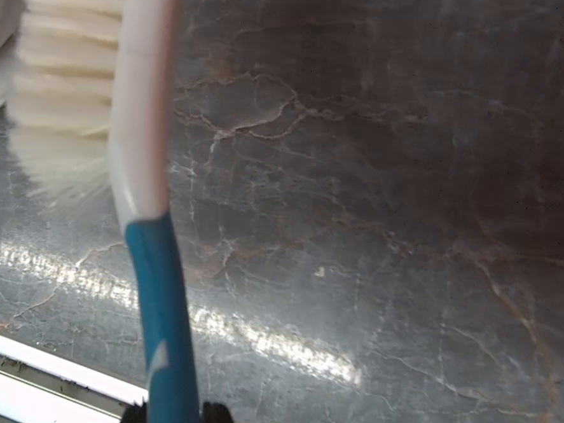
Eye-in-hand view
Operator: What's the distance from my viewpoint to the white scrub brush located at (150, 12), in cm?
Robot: Looks like 8 cm.
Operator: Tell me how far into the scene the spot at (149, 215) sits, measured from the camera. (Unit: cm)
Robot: Close to 7 cm.
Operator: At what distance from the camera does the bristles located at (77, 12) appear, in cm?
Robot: Approximately 8 cm.
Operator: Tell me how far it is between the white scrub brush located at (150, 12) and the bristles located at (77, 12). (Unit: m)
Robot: 0.02 m or so.
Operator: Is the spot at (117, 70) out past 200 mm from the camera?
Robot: No.
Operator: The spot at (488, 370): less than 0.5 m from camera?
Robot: Yes.
